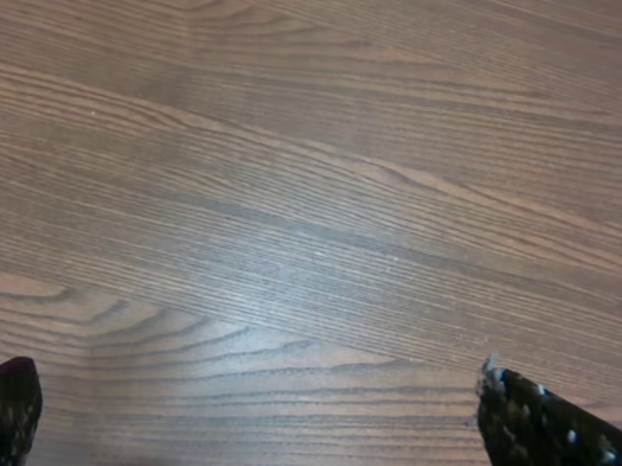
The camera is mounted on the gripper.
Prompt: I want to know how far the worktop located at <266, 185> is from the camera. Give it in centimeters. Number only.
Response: 37.0

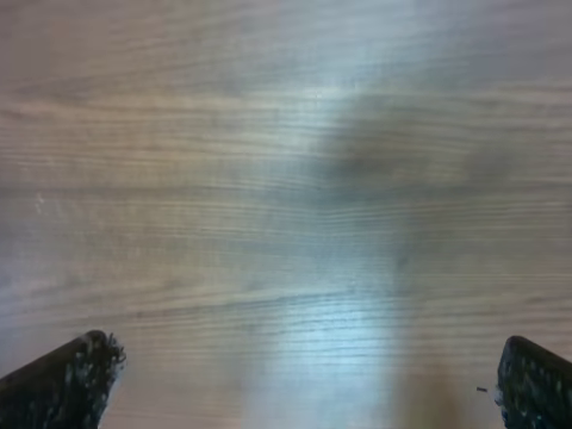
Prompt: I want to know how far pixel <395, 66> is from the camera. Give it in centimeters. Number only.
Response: 26.7

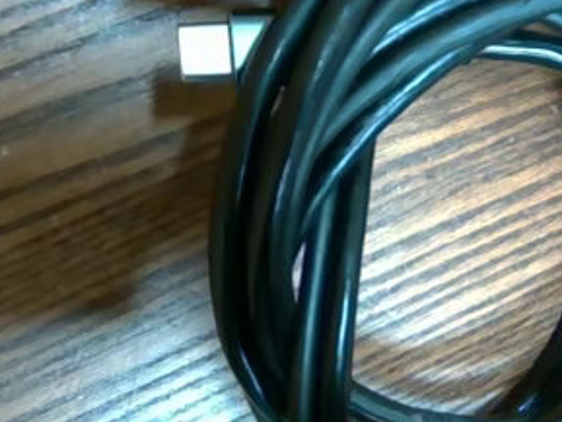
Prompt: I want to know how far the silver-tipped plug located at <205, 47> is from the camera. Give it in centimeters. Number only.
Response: 9.1

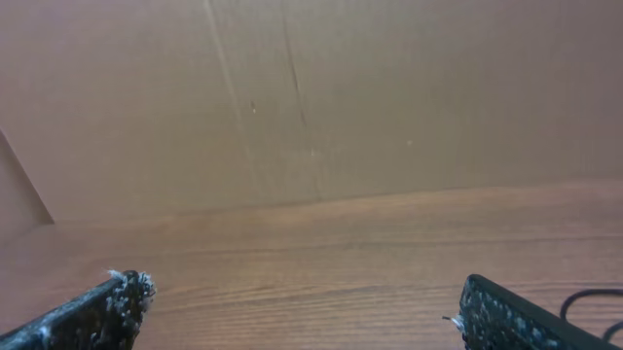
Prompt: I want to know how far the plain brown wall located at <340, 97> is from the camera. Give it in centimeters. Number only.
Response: 60.2

